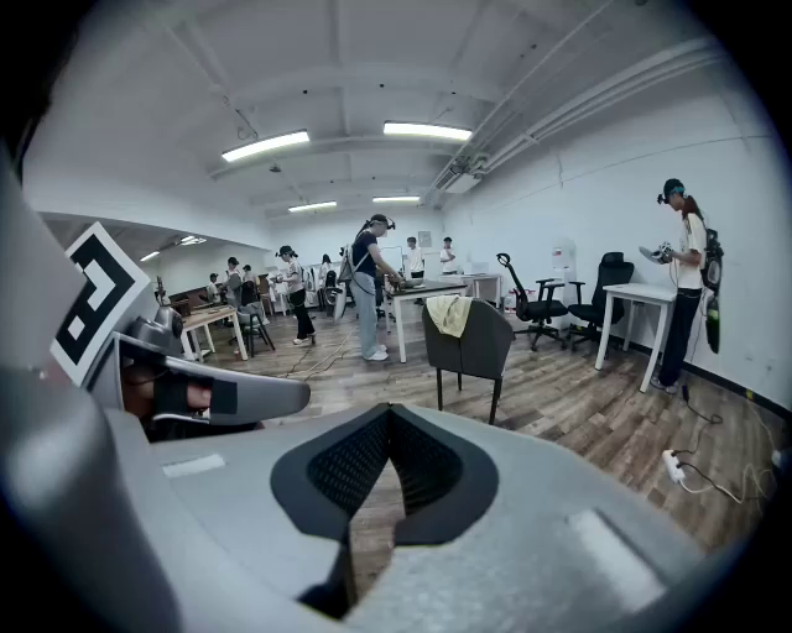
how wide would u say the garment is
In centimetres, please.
17.3
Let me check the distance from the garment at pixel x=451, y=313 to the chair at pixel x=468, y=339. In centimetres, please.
14.7
